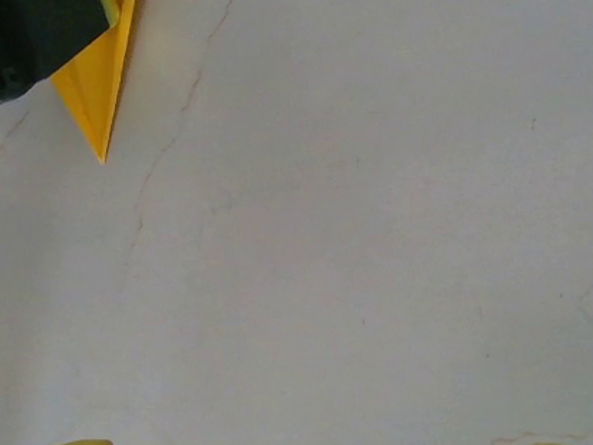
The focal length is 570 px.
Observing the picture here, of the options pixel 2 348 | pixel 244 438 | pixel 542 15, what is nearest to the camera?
pixel 542 15

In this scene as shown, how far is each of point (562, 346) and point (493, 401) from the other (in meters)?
0.024

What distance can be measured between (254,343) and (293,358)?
18mm

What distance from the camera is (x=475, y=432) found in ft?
0.490

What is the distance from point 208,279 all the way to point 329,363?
6.1 cm

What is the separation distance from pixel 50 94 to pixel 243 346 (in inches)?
6.65

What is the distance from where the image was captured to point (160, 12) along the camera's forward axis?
0.237 meters

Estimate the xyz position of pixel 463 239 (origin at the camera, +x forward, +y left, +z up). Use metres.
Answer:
(0.155, -0.046, -0.005)

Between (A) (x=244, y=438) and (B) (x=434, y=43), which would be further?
(A) (x=244, y=438)

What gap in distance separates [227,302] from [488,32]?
0.407 feet

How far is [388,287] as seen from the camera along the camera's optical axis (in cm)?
16.8

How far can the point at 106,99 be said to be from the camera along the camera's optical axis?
0.820 ft

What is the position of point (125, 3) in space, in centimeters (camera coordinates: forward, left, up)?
(23.8, 6.9, 8.8)

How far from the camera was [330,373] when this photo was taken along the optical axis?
0.588 feet

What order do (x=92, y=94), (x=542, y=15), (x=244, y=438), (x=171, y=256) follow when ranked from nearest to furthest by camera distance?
(x=542, y=15) → (x=244, y=438) → (x=171, y=256) → (x=92, y=94)

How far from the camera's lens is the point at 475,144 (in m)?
0.155

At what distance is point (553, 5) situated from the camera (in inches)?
5.69

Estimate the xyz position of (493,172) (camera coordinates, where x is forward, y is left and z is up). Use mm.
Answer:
(151, -53, 13)

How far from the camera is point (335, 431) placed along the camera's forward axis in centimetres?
17.7

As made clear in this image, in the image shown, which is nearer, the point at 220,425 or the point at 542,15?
the point at 542,15

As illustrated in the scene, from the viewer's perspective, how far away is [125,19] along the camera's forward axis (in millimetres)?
239

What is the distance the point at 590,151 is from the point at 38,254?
0.837ft

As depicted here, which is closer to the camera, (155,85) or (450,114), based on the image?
(450,114)
